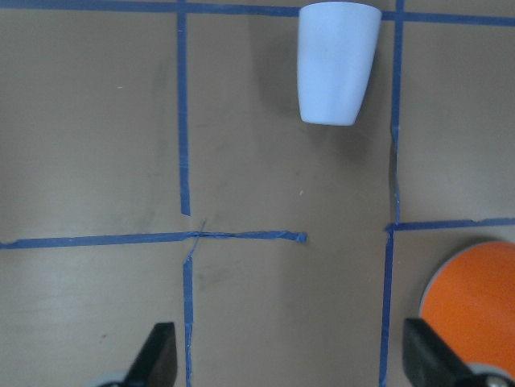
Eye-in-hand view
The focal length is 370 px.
[INFO] depth reading for the cup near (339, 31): 335 millimeters
[INFO] the cup up/down from approach axis (gripper frame): Up: 184 millimeters
[INFO] the cup offset left or right of the jaws: Right: 58 millimeters
